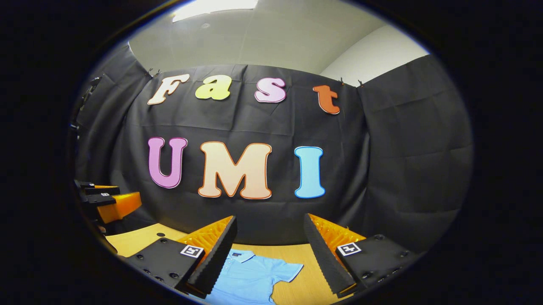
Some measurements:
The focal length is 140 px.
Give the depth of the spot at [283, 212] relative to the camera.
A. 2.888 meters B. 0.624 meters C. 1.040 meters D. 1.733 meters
B.
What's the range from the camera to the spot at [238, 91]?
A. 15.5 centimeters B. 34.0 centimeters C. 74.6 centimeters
C.
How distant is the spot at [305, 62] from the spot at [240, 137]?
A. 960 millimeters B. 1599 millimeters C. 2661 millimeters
C.
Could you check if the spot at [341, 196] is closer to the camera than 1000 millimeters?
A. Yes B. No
A.
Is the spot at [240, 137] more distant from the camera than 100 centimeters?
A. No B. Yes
A.
